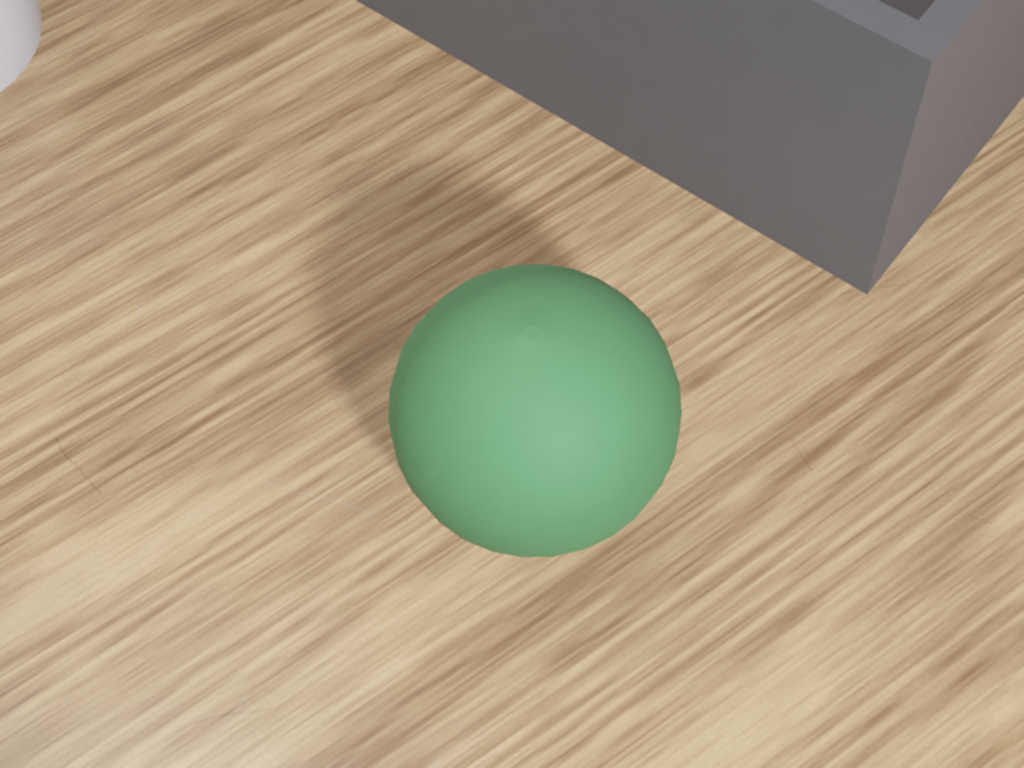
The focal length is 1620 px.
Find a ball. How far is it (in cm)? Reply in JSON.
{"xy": [535, 410], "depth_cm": 28.6}
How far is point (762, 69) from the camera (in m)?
0.326
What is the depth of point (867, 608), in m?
0.322
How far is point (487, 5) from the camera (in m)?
0.373
